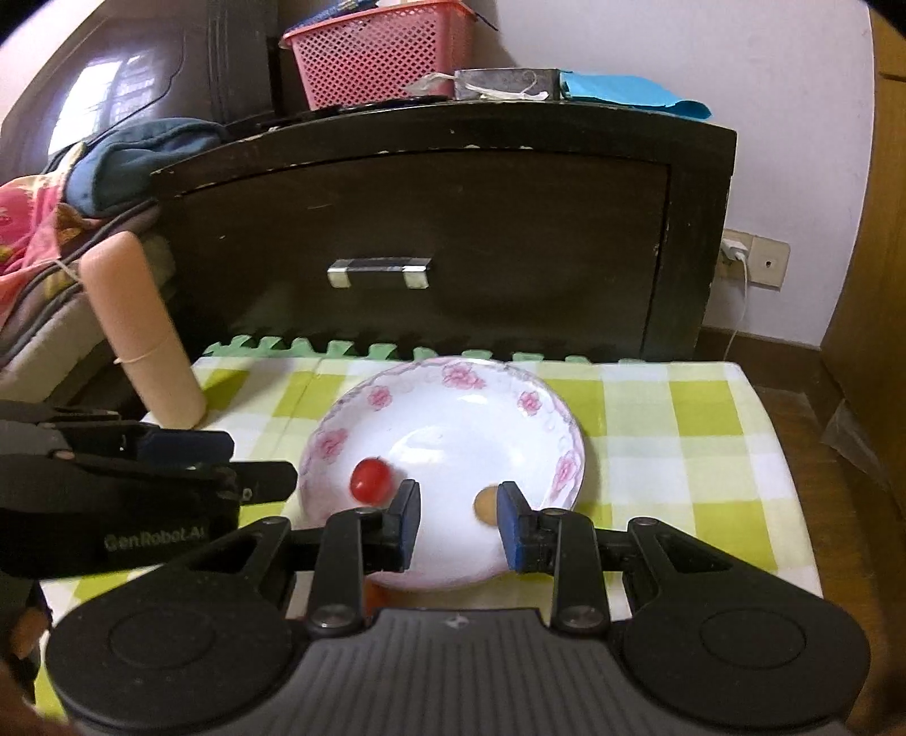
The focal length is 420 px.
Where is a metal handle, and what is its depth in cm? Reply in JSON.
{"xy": [369, 272], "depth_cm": 34.0}
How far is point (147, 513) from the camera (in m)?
0.09
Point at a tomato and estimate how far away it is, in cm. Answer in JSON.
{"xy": [372, 481], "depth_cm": 25.9}
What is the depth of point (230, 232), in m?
0.36
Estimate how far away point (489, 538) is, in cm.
24.3
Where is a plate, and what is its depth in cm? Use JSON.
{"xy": [457, 425], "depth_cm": 31.3}
